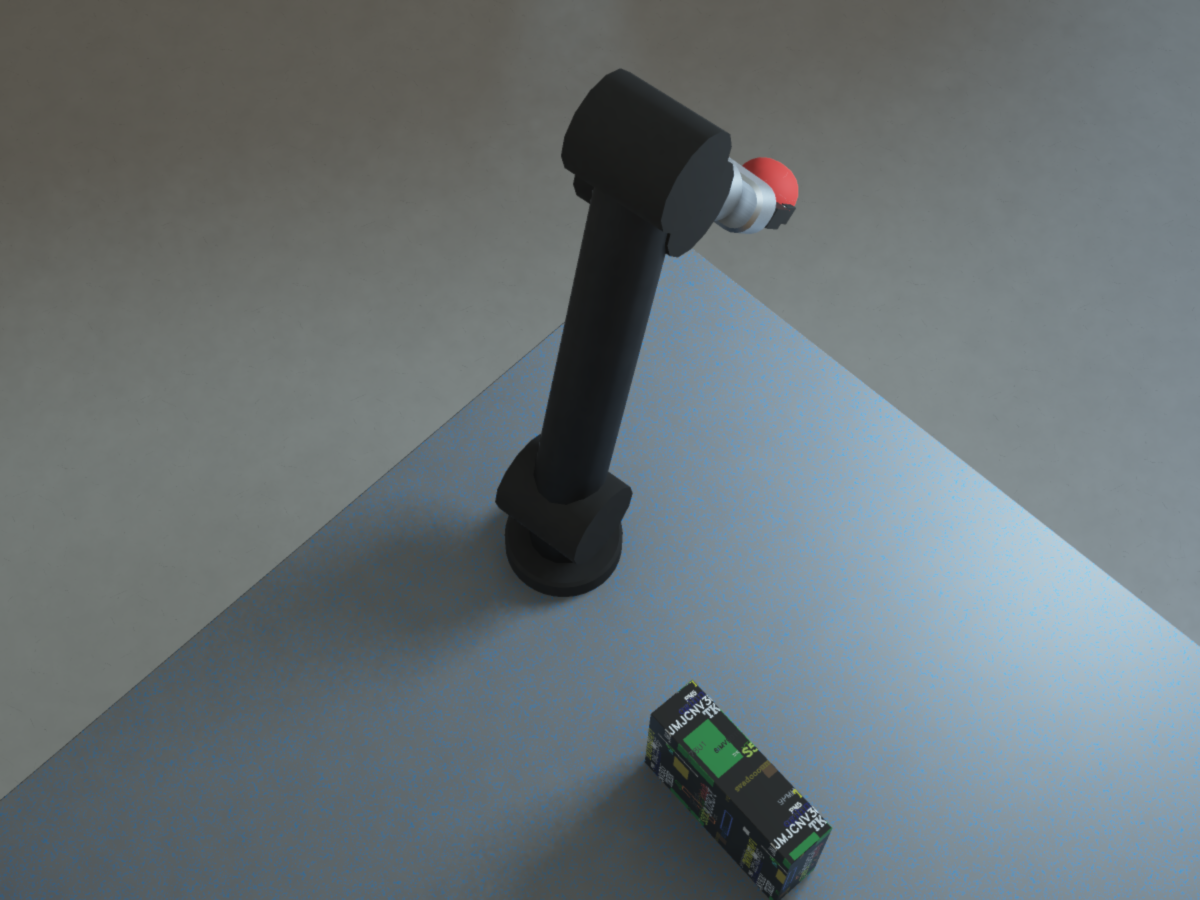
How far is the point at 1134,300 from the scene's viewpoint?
3452 millimetres

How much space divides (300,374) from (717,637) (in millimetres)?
1463

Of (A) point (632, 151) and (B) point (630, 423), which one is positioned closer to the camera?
(A) point (632, 151)

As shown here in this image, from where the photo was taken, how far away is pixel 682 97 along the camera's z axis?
3677 millimetres

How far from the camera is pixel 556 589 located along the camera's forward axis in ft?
6.890

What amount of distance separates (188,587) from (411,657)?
114.9 cm

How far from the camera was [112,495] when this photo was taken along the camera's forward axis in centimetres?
320.0

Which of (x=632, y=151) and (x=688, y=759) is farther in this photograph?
(x=688, y=759)

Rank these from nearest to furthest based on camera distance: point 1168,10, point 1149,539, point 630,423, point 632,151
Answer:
point 632,151 < point 630,423 < point 1149,539 < point 1168,10

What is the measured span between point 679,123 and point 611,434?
0.427 meters

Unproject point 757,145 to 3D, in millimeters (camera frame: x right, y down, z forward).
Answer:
(321, -621, 3619)

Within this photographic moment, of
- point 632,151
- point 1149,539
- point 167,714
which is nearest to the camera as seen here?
point 632,151

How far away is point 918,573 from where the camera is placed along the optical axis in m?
2.147

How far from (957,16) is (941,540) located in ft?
6.448

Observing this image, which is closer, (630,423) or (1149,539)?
(630,423)

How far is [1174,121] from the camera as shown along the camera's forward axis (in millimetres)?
3672

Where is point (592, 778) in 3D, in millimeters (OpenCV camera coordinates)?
(-9, 372, 2013)

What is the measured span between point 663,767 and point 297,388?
1558mm

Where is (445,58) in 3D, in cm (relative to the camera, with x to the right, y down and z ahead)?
(-32.3, -81.9, 371.5)

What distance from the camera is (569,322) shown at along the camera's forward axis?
1.803 metres

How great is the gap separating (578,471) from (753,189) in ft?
1.180

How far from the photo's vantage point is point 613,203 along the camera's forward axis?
1.651m

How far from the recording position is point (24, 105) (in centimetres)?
363.2
